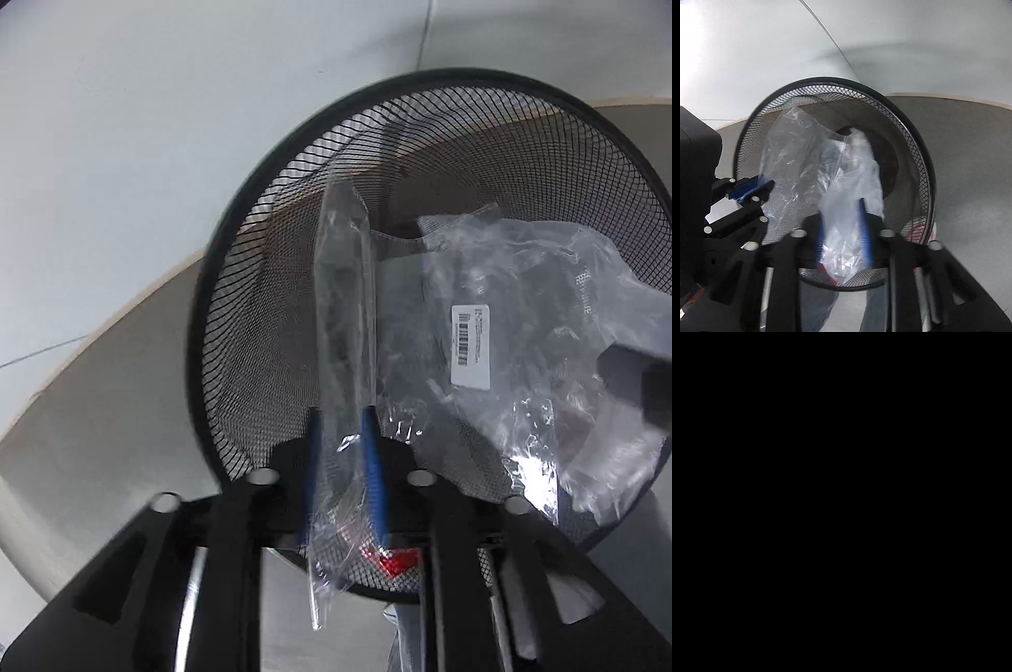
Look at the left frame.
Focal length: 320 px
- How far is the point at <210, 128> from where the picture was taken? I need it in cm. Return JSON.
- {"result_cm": 13}
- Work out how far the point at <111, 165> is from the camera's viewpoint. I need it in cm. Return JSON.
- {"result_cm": 12}
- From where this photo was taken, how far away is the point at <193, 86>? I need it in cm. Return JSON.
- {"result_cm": 10}
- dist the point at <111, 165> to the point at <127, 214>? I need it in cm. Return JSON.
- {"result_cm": 3}
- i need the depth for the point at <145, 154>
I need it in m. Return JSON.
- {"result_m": 0.13}
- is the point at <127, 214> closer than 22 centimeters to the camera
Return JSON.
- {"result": true}
